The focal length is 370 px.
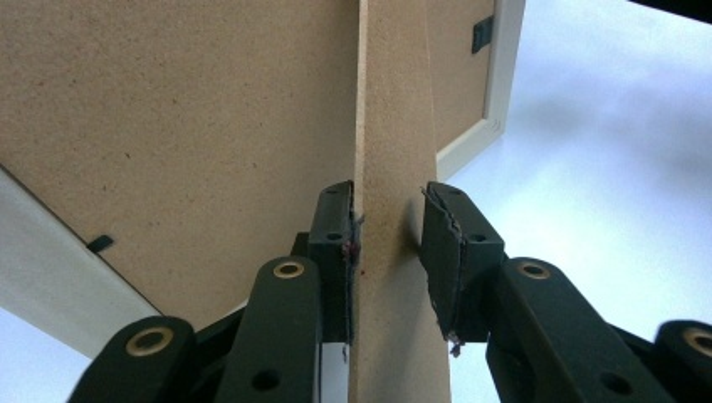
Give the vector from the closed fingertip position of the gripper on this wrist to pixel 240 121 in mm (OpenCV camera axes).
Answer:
(-55, -39, 30)

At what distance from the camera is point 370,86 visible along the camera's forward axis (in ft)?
0.331

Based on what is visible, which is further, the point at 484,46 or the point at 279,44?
the point at 484,46

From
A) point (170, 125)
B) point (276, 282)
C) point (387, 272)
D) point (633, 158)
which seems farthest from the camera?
point (633, 158)

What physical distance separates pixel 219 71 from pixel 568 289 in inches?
4.68

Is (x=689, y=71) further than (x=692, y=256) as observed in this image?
Yes

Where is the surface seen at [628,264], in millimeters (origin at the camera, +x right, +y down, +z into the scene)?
(152, 35, 201)

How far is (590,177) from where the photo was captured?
0.237 m

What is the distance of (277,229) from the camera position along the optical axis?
7.44 inches

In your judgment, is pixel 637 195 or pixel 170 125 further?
pixel 637 195

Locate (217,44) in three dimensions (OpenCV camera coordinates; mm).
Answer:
(-45, -51, 117)

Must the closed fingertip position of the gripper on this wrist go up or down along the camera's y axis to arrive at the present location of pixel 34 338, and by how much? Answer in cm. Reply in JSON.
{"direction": "down", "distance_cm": 6.1}

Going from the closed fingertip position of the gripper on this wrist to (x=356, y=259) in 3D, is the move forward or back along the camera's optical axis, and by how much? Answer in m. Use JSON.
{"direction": "back", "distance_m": 0.030}

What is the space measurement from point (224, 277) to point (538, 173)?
0.666ft

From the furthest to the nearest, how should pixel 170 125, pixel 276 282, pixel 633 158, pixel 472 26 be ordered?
pixel 633 158
pixel 472 26
pixel 170 125
pixel 276 282

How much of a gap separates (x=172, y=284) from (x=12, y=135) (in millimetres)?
93

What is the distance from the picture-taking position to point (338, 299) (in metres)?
0.077

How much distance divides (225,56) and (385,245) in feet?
0.277

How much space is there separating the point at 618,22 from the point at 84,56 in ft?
1.418

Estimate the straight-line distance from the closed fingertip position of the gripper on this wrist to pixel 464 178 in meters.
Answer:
0.140

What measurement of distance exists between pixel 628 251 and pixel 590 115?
11.6 centimetres

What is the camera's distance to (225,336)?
0.064 meters

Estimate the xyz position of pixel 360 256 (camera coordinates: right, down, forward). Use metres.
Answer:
(0.001, 0.012, 0.084)

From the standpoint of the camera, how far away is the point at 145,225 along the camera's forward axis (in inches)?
5.35

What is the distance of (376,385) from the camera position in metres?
0.080

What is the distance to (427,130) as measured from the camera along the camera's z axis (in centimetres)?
13.1

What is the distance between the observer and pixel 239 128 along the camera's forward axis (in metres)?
0.145
